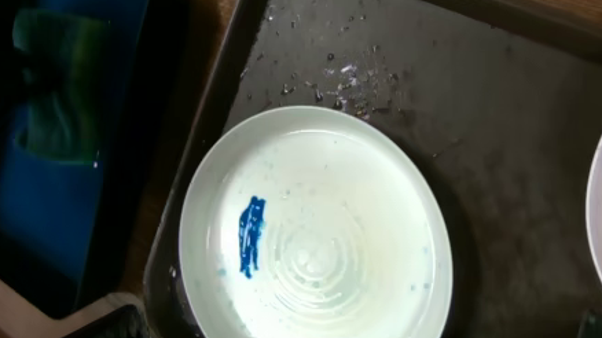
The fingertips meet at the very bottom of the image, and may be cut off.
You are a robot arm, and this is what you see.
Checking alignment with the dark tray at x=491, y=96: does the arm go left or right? right
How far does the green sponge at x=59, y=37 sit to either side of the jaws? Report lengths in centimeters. 22.8 left
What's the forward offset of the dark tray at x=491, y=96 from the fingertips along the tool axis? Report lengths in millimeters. 166
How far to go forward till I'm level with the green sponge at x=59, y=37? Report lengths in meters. 0.266
